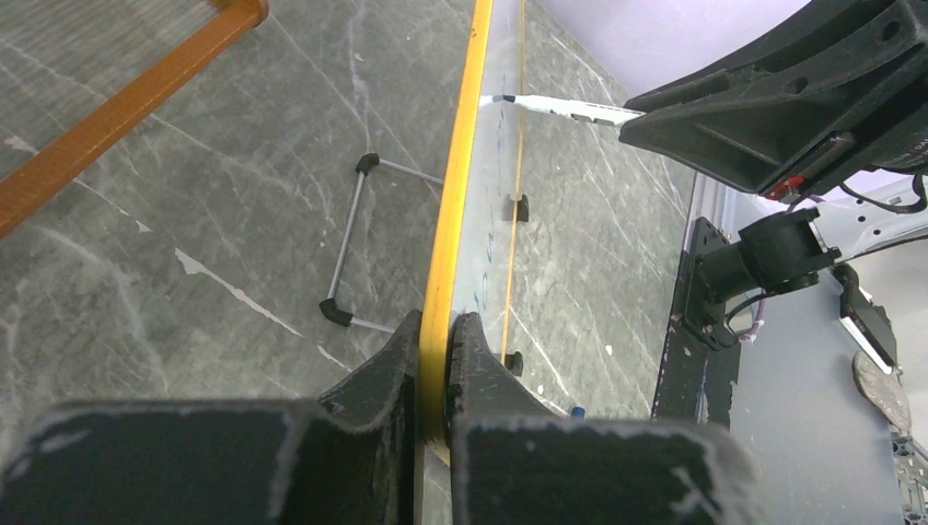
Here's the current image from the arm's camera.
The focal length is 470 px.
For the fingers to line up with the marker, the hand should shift 0.082 m right.
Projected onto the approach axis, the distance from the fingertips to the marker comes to 0.139 m.
